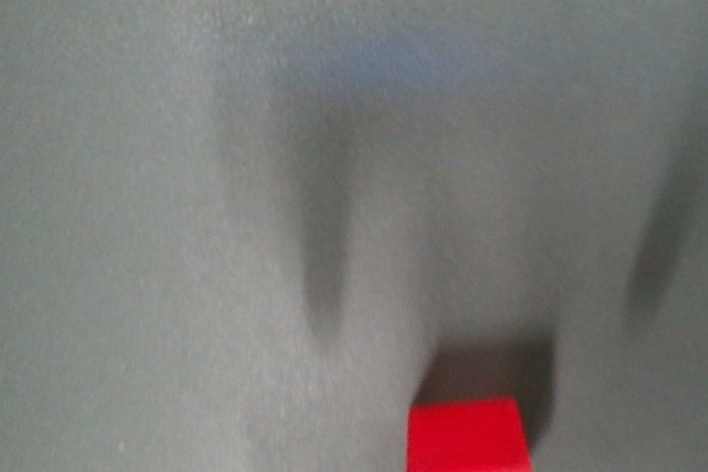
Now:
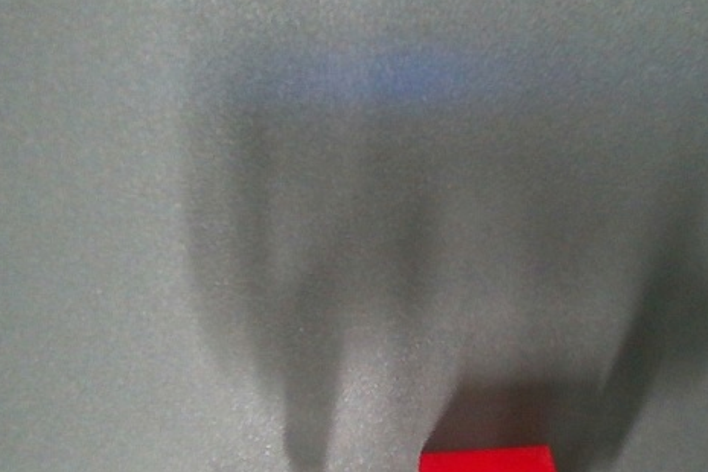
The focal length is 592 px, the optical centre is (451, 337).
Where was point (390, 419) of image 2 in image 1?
[383, 380]
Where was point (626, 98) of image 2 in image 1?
[562, 111]
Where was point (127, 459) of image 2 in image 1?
[164, 421]
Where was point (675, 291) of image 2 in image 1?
[613, 265]
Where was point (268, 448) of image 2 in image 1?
[283, 408]
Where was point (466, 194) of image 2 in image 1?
[437, 192]
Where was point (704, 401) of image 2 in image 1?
[644, 356]
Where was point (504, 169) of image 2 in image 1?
[467, 171]
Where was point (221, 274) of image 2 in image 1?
[240, 264]
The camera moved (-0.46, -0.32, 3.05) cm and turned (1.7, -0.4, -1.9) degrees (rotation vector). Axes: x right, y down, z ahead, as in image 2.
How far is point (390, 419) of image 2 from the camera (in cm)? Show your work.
In image 1: (383, 380)
Lens distortion: small
Corrected for the turn = (383, 380) rotated by (-1.7, 0.4, 1.9) degrees = (385, 395)
Shift in y = 395 - 419 = -24 px
Pixels from centre = 395 - 337 = 58 px
Depth = (focal length * move down - pixels from centre * move ahead) / shift = (592 * (-0.32) - 58 * 3.05) / (-24) = (-189.44 - 176.9) / (-24) = -366.34 / (-24) = 15.3 cm
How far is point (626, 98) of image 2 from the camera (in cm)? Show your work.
In image 1: (562, 111)
Lens distortion: small
Corrected for the turn = (562, 111) rotated by (-1.7, 0.4, 1.9) degrees = (572, 134)
Shift in x = 572 - 626 = -54 px
Pixels from centre = 572 - 451 = 121 px
Depth = (focal length * move right - pixels from centre * move ahead) / shift = (592 * (-0.46) - 121 * 3.05) / (-54) = (-272.32 - 369.05) / (-54) = -641.37 / (-54) = 11.9 cm
